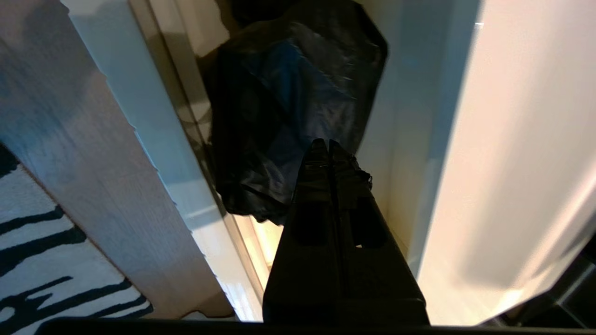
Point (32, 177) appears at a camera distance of 0.51 m.
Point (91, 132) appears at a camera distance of 0.51 m.
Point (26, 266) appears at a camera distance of 0.59 m.
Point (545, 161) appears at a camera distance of 0.25 m.
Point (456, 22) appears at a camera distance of 0.15 m.
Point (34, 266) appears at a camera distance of 0.60 m.
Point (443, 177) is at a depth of 0.21 m.
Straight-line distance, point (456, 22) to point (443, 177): 0.10 m.
